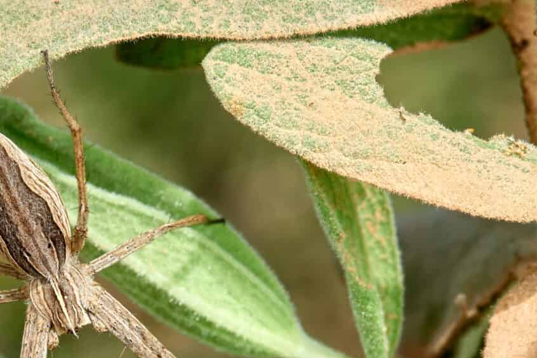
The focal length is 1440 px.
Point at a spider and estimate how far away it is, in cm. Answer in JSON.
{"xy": [46, 289], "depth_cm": 9.3}
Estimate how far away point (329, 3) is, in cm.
6.5
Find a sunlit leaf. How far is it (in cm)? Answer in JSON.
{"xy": [180, 258], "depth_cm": 7.5}
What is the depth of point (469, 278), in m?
0.08
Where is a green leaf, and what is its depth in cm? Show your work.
Location: (384, 33)
Edge pixels: (118, 56), (504, 11)
Apparent size = √((504 - 118)² + (56 - 11)²) = 389 px
Real size ≈ 2.0 cm
Depth = focal length × real size / apparent size = 1440 × 2.0 / 389 = 7.4 cm
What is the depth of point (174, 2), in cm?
6.5
